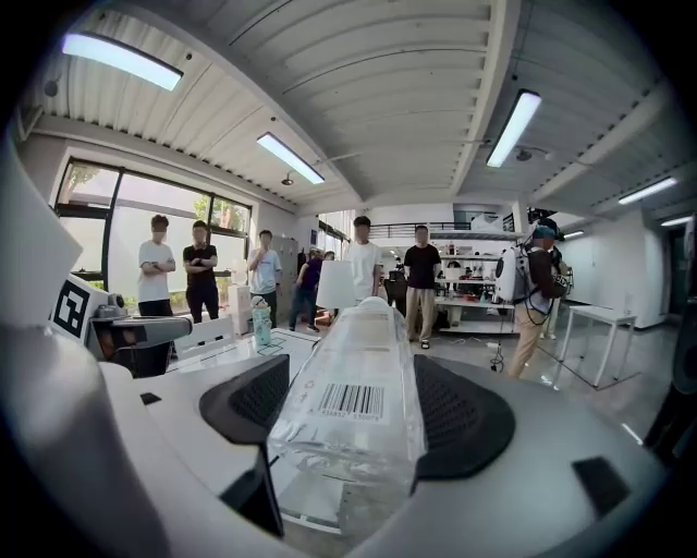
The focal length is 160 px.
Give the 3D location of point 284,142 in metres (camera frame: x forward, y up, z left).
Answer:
(1.810, 1.896, 0.917)

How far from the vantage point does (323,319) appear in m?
3.494

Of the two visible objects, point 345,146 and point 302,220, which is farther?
point 302,220

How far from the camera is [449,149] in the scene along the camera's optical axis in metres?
1.796

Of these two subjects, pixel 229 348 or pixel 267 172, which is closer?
pixel 229 348

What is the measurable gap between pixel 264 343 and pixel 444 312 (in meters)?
3.156

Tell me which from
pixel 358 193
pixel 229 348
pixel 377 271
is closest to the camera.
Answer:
pixel 229 348

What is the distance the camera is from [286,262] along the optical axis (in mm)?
3530

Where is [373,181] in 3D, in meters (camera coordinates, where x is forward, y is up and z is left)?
(2.965, 1.922, -0.438)

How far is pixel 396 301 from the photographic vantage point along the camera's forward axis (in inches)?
110.92

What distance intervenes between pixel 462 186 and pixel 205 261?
14.554 feet

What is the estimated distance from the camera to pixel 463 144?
1.615 m

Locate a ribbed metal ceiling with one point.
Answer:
[359,99]

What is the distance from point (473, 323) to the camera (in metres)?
2.716

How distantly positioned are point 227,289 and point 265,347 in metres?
3.093

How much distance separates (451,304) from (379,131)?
2.804 metres

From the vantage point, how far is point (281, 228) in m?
3.968

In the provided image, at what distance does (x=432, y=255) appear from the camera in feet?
7.391
